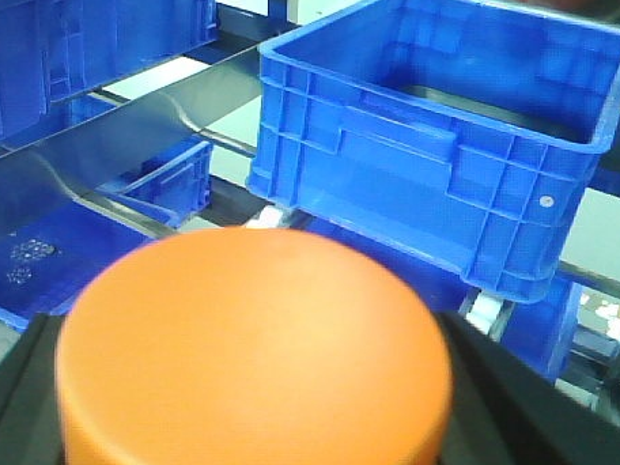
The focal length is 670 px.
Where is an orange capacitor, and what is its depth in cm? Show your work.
Location: (253, 380)
Edges: (56, 378), (450, 378)
Span in the image = 450 − 56 = 394 px
Real span ≈ 4.7 cm
Depth = focal length × real span ÷ span in the image = 670 × 4.7 ÷ 394 = 8.0 cm
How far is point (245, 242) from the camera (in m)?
0.10
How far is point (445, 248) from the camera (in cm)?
63.9
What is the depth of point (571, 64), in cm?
87.0
